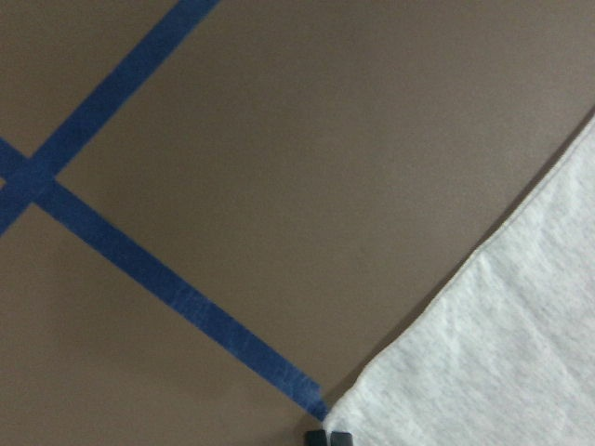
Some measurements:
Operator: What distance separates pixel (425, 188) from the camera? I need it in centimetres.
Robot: 16.6 centimetres
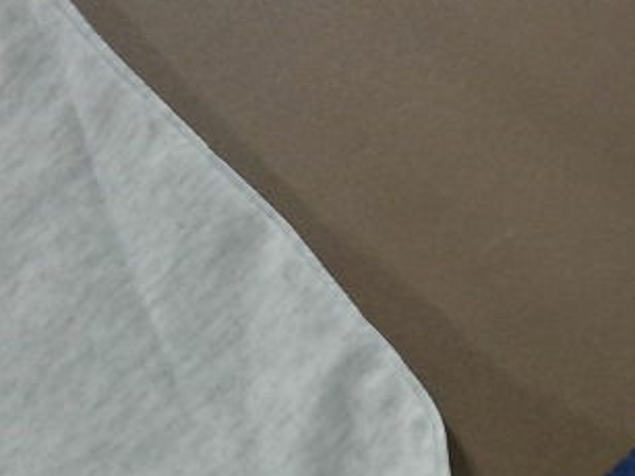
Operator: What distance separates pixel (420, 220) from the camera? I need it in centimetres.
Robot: 21.0 centimetres
